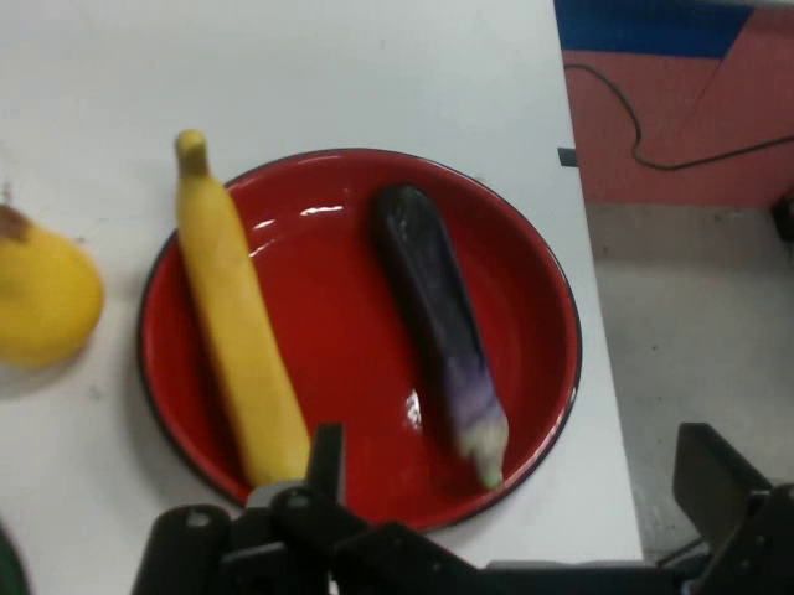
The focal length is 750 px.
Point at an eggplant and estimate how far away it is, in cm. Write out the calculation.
Position in the image: (441, 329)
Edges: (415, 346), (476, 325)
Apparent size = sqrt((476 - 415)^2 + (346 - 325)^2) = 65 px
Actual size ≈ 3.7 cm
Depth = focal length * actual size / apparent size = 750 * 3.7 / 65 = 42.7 cm
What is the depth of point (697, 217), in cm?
131.8
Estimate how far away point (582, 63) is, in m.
1.033
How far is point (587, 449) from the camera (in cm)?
42.4
